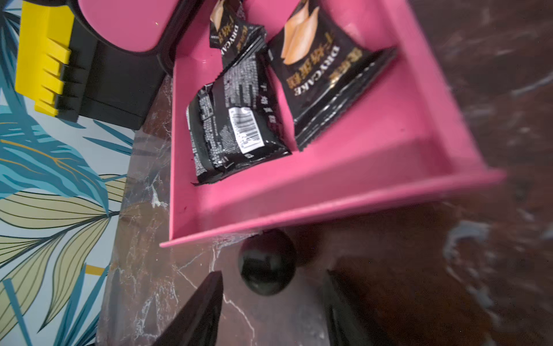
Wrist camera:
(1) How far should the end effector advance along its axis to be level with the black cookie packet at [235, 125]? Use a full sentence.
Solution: Only counting the approach direction, the black cookie packet at [235, 125] is forward of the fingertip plane by 5.4 centimeters.
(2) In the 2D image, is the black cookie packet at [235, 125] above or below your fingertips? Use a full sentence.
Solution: In the 2D image, the black cookie packet at [235, 125] is above the fingertips.
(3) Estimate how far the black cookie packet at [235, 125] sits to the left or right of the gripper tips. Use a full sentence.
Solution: The left/right gap between the gripper fingers and the black cookie packet at [235, 125] measures 2.3 centimeters to the left.
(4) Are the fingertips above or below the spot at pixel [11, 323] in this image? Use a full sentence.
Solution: In the image, the fingertips are above the spot at pixel [11, 323].
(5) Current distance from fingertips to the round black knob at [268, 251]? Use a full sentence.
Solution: The gap between the jaw tips and the round black knob at [268, 251] is about 1.5 centimeters.
